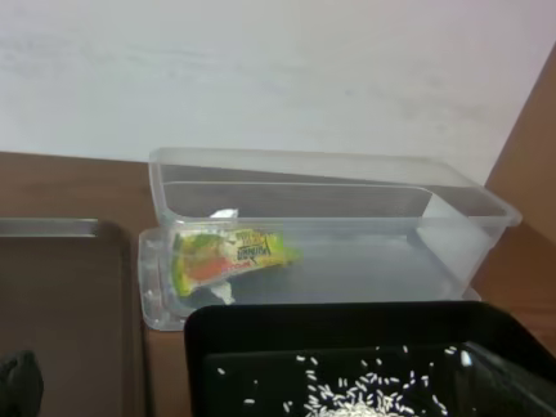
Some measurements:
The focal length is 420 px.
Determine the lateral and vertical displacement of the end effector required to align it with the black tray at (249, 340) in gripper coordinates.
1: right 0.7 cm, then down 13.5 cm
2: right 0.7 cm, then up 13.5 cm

1

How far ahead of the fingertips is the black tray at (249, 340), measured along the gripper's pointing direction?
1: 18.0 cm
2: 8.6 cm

1

